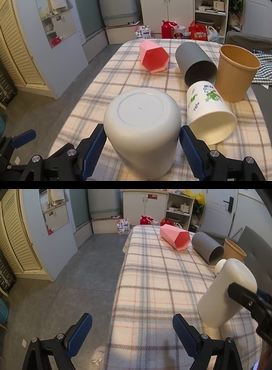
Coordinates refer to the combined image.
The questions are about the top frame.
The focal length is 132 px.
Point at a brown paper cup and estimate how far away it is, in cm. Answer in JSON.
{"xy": [237, 74], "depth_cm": 17.8}
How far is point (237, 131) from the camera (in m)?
0.175
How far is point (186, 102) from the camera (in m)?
0.239
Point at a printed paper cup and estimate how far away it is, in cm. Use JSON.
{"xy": [210, 114], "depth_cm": 13.5}
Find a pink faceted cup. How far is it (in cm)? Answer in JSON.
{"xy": [154, 57], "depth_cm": 29.5}
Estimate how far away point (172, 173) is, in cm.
15.1
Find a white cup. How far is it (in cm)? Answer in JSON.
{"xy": [143, 132], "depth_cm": 9.1}
